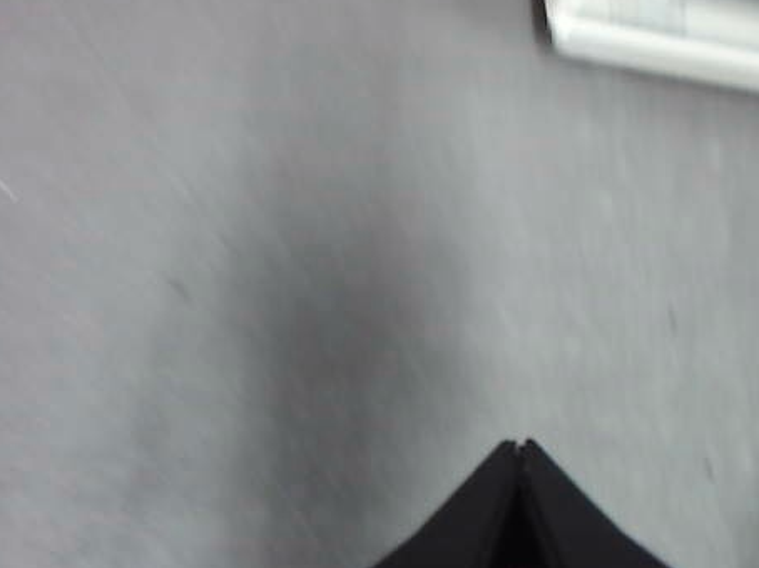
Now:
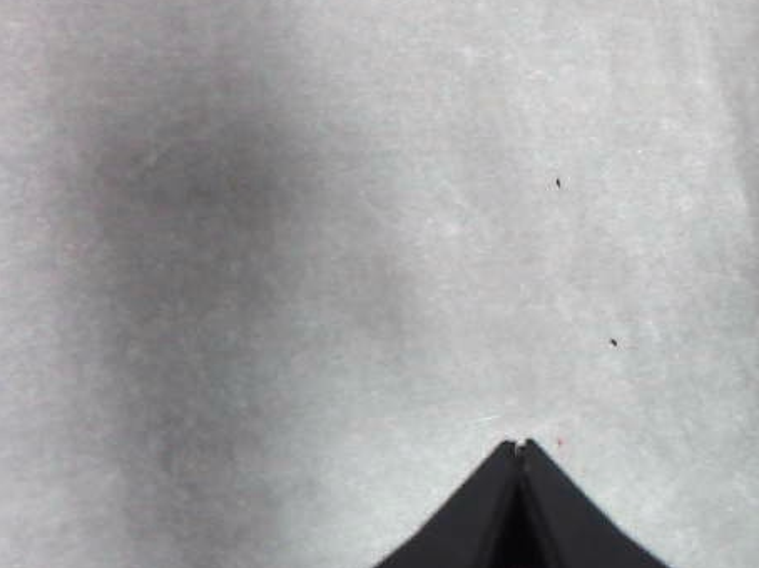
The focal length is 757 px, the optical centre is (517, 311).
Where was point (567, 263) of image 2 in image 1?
[673, 391]
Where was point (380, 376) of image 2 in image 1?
hidden
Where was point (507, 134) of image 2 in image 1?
[632, 273]
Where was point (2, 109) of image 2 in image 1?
[244, 208]
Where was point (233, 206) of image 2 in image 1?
[400, 304]
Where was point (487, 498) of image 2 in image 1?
on the gripper
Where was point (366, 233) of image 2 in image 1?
[503, 340]
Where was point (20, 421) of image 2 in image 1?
[209, 452]
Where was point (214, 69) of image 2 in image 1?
[404, 196]
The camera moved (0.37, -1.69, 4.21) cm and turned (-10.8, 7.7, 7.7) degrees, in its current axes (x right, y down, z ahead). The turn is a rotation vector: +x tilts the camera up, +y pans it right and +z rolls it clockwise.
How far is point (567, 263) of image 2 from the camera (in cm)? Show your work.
In image 1: (673, 391)
Lens distortion: small
Without the rotation = (673, 391) rotated by (10.8, -7.7, -7.7) degrees = (569, 233)
Shift in y = 233 - 263 = -30 px
Pixels from centre = 233 - 311 = -78 px
Depth = (focal length * move down - pixels from centre * move ahead) / shift = (757 * (-1.69) - (-78) * 4.21) / (-30) = (-1279.33 - (-328.38)) / (-30) = -950.95 / (-30) = 31.7 cm
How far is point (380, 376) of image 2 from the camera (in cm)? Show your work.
In image 1: hidden, so can't triangulate
Depth ~ 28.1 cm
